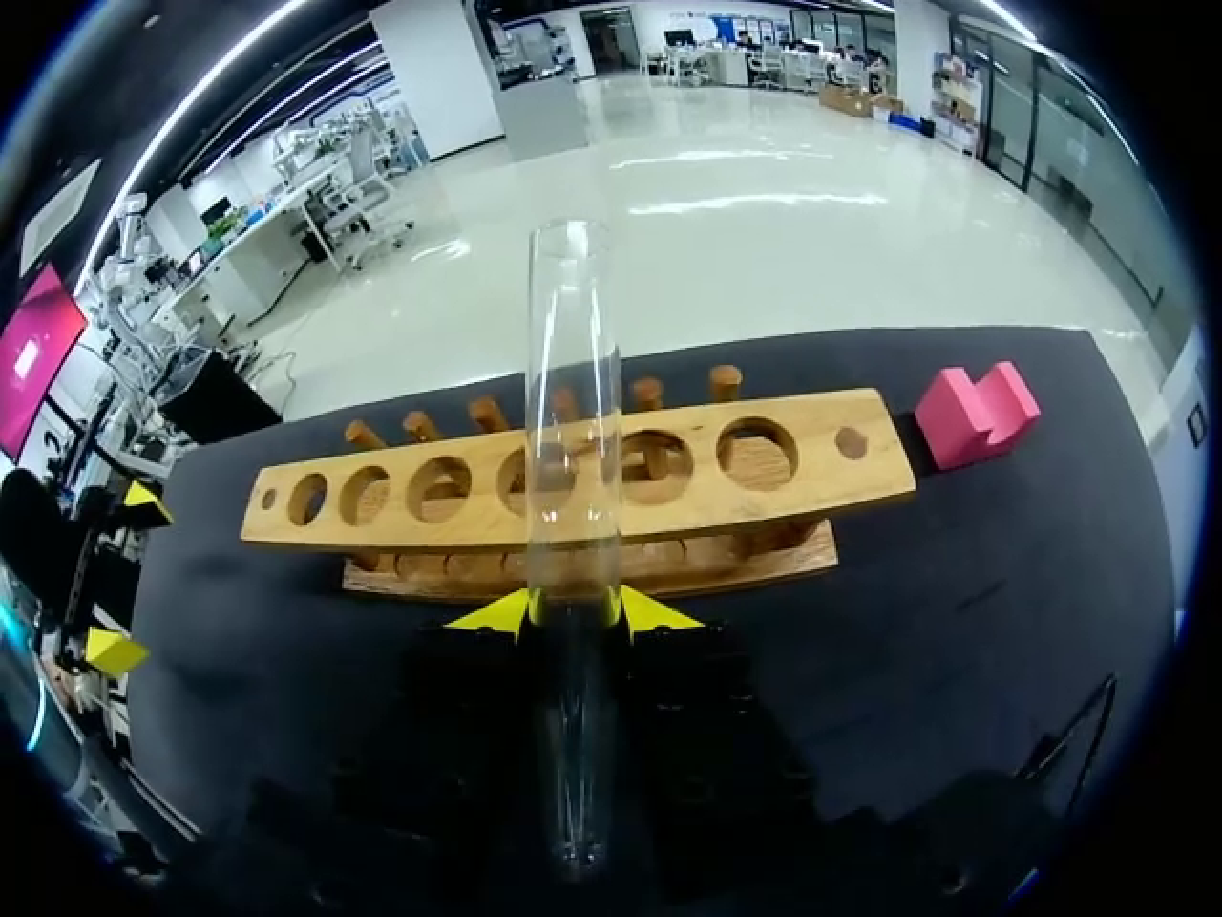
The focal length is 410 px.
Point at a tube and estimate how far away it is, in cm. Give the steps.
Pixel: (575, 354)
Edges: (527, 550), (617, 550)
Apparent span = 617 - 527 = 90 px
Actual span ≈ 2.2 cm
Depth = focal length · actual span / apparent span = 410 · 2.2 / 90 = 10.0 cm
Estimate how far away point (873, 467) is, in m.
0.088
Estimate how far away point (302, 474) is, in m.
0.127
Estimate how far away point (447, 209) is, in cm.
253.9
